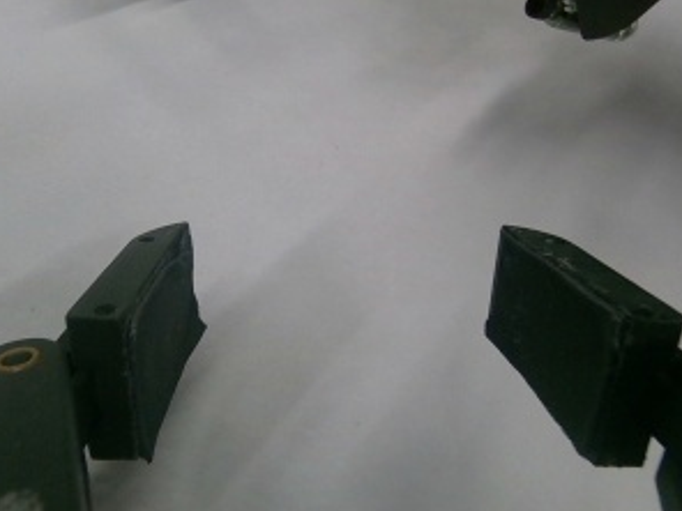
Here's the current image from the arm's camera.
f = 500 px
1. what depth is the spot at column 171, row 332 at
Tell me briefly.
Depth: 8.3 centimeters.
2. Okay, the spot at column 461, row 429 versus the spot at column 137, row 424: which one's closer to the camera? Tell me briefly.
The spot at column 137, row 424, it seems.
3. How much more distant than the spot at column 65, row 176 is the spot at column 180, row 132? Tell me briefly.
2.2 centimeters.
4. From where this photo was taken, how far away is the spot at column 125, row 155? Tell me briefly.
Approximately 13.4 centimeters.
5. How far does the camera sit from the spot at column 298, row 493? Tell me briefly.
The depth is 11.1 centimeters.
